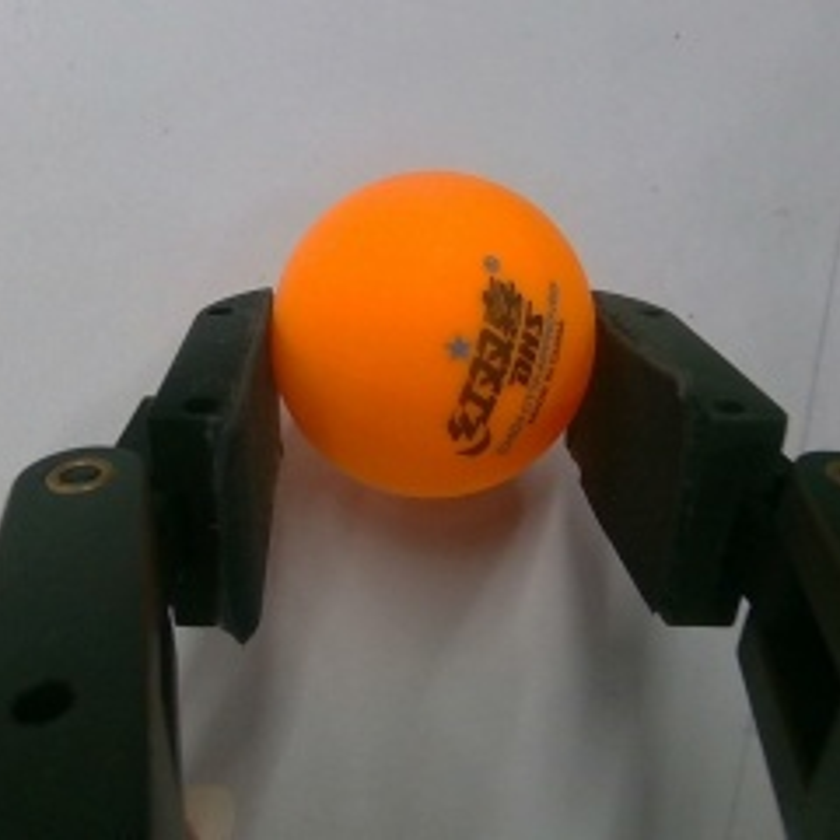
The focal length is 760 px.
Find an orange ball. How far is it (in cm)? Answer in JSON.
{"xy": [432, 330], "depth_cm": 7.0}
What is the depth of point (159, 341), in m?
0.116
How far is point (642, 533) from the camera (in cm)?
8.3
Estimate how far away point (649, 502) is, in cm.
8.0
